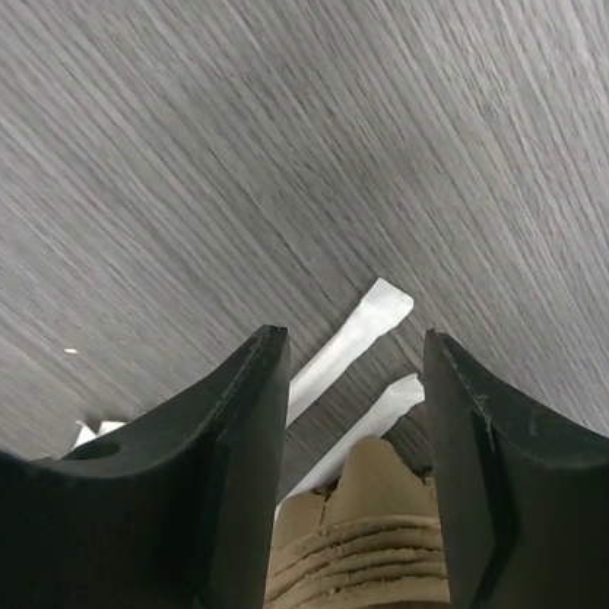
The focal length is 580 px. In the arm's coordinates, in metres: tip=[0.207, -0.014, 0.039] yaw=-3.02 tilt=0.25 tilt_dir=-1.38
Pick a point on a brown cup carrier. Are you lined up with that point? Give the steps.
Brown cup carrier: pixel (357, 549)
Where the gripper would land: (359, 269)
Gap right in the image ≈ 0.000 m
Gap up in the image ≈ -0.058 m
Image right, in the arm's axes = (cos(yaw), sin(yaw)) = (cos(-3.02), sin(-3.02)) = (-0.993, -0.121)
Image up, in the arm's axes = (-sin(yaw), cos(yaw)) = (0.121, -0.993)
Move = gap right × image right + gap up × image up = 0.000 × (-0.993, -0.121) + (-0.058) × (0.121, -0.993) = (-0.007, 0.058) m
Target = tip + move = (0.207, -0.014) + (-0.007, 0.058) = (0.200, 0.044) m
Length of the move = √((-0.007)² + 0.058²) = 0.058 m
Lined up (within 0.02 m)? 0.058 ≥ 0.02, so no
